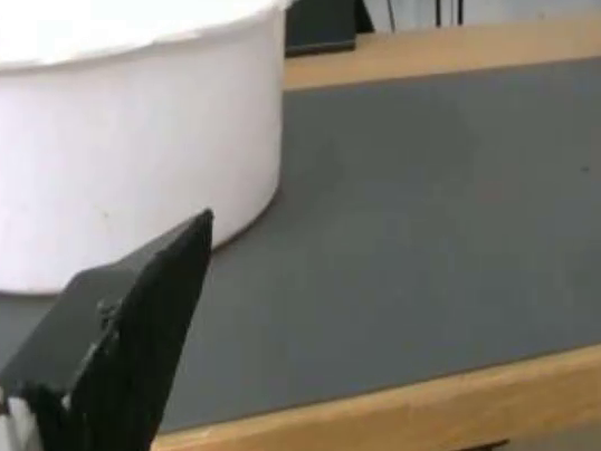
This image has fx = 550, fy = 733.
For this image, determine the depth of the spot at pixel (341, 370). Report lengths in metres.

Maybe 0.226 metres.

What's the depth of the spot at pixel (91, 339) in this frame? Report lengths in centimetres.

That's 9.3 centimetres.

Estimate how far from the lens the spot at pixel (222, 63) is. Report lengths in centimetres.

Maybe 28.2 centimetres.

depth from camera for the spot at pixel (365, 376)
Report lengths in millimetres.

Around 221 millimetres.

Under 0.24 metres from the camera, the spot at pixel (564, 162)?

no

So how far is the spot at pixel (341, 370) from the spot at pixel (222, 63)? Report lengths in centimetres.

Around 13.2 centimetres.

